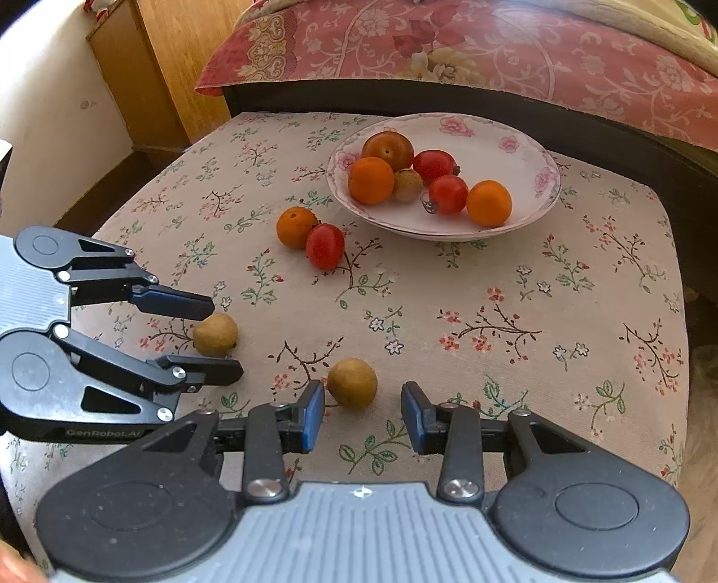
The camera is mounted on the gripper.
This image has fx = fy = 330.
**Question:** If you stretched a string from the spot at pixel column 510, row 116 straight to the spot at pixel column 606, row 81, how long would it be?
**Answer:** around 4.5 inches

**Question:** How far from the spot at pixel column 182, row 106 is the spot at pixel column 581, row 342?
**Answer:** around 36.6 inches

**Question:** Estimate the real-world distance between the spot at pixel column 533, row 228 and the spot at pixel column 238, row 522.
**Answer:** around 9.7 inches

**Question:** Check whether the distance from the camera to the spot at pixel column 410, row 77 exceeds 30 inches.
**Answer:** no

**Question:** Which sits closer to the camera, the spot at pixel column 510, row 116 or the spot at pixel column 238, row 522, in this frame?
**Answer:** the spot at pixel column 238, row 522

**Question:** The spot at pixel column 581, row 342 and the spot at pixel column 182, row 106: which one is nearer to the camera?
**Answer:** the spot at pixel column 581, row 342

